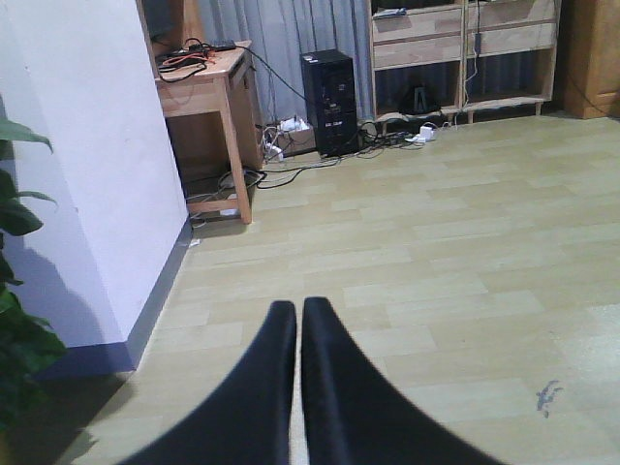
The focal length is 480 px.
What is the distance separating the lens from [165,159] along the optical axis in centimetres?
200.5

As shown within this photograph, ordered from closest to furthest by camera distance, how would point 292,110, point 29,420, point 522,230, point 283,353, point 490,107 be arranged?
point 283,353 < point 29,420 < point 522,230 < point 490,107 < point 292,110

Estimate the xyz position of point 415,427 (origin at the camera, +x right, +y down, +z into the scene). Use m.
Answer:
(0.016, 0.030, 0.067)

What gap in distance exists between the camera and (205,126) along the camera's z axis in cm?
292.2

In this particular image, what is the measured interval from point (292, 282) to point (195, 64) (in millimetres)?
1120

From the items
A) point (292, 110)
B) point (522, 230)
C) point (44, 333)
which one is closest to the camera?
point (44, 333)

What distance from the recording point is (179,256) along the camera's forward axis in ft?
6.670

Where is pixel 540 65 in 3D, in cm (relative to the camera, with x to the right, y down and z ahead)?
(164.5, -100.0, 330.1)

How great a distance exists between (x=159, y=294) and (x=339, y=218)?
91.0 centimetres

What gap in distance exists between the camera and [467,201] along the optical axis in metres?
2.245

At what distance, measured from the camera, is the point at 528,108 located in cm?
343.6

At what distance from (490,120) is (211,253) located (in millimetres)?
2252

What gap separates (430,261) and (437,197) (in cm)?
59.5

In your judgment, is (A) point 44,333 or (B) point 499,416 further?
(B) point 499,416

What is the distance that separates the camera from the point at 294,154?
317.8 centimetres

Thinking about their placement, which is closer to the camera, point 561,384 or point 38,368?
point 38,368

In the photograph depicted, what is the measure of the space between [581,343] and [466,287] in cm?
38.5

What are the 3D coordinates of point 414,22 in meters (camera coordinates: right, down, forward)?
(0.721, -1.182, 3.017)

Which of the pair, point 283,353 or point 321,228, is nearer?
point 283,353

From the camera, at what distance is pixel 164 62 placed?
2248 mm

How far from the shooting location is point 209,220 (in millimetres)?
2421

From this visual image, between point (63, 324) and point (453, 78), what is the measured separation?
2.850 meters

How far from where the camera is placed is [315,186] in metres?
2.664
